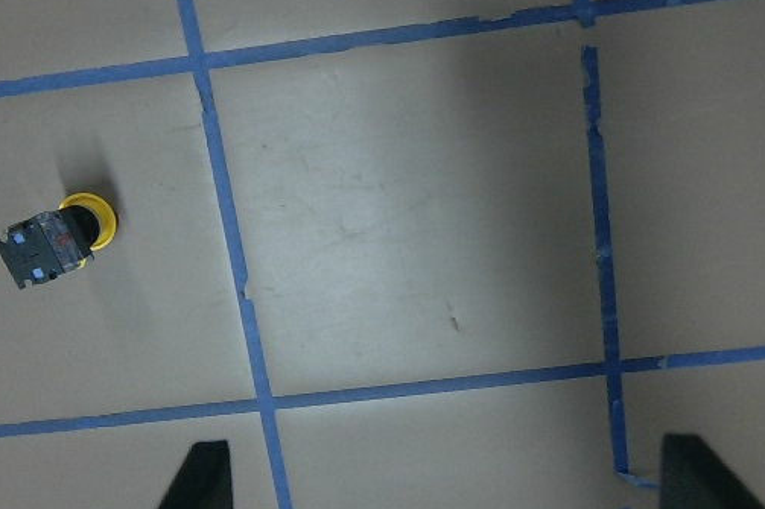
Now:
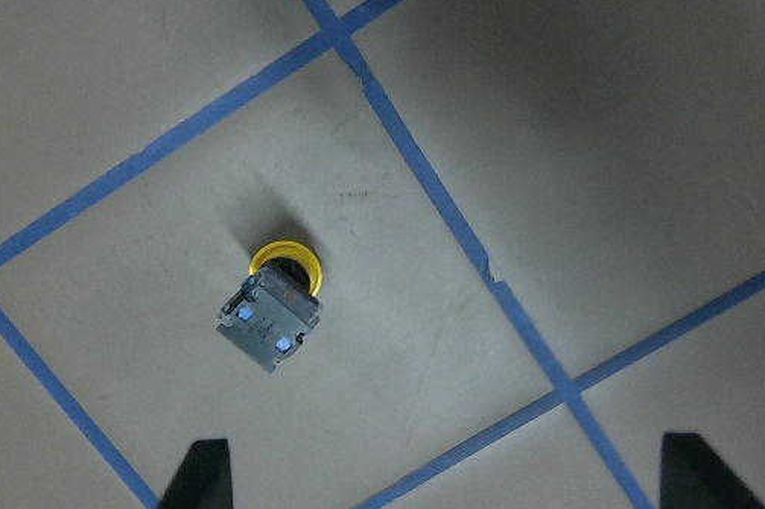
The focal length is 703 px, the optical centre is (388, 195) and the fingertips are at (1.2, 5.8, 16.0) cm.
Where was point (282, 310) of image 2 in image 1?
[47, 249]
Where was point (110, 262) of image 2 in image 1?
out of view
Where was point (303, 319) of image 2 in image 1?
[60, 262]
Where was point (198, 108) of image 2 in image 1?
[71, 69]
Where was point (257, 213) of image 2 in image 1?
[85, 166]
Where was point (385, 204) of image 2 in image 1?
[185, 203]
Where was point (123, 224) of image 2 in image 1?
out of view
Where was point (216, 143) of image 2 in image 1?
[75, 100]
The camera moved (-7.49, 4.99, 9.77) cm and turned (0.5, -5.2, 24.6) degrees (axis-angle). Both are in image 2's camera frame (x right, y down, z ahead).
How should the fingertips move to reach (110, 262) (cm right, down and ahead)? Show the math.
In image 1: out of view, so can't triangulate
Depth by eye ≈ 37.3 cm
Right of the camera = (x - centre x) × depth / focal length = (110 - 388) × 37.3 / 703 = -14.8 cm
Down from the camera = (y - centre y) × depth / focal length = (262 - 195) × 37.3 / 703 = 3.6 cm
From the fingertips = (right, down, depth) - fingertips = (-14.8, 3.6, 37.3) - (1.2, 5.8, 16.0) = (-16.0, -2.2, 21.3) cm
Between the fingers? no
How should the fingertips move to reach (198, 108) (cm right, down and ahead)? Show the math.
In image 1: (71, 69)
Lens distortion: small
Without the rotation = (71, 69) rotated by (-0.5, 5.2, -24.6) degrees = (122, 204)
Disparity in y = 204 - 108 = 96 px
Pixels from centre = 204 - 195 = 9 px
Depth = (focal length × move down - pixels from centre × move ahead) / disparity = (703 × 4.99 - 9 × 9.77) / 96 = (3507.97 - 87.93) / 96 = 3420.04 / 96 = 35.6 cm
Right of the camera = (x - centre x) × depth / focal length = (198 - 388) × 35.6 / 703 = -9.6 cm
Down from the camera = (y - centre y) × depth / focal length = (108 - 195) × 35.6 / 703 = -4.4 cm
From the fingertips = (right, down, depth) - fingertips = (-9.6, -4.4, 35.6) - (1.2, 5.8, 16.0) = (-10.8, -10.2, 19.6) cm
Between the fingers? no
